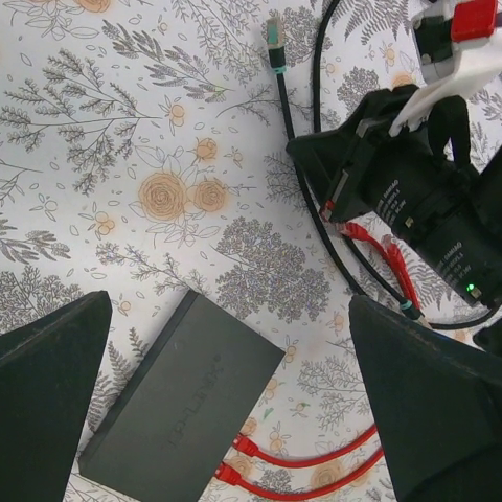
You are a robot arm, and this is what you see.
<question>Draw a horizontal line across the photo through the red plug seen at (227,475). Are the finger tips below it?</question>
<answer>No.</answer>
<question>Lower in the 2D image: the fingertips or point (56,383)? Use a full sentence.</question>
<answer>In the 2D image, point (56,383) appears lower than the fingertips.</answer>
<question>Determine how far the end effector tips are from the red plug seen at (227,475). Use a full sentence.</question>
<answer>The distance separating the red plug seen at (227,475) from the fingertips is 0.266 metres.</answer>
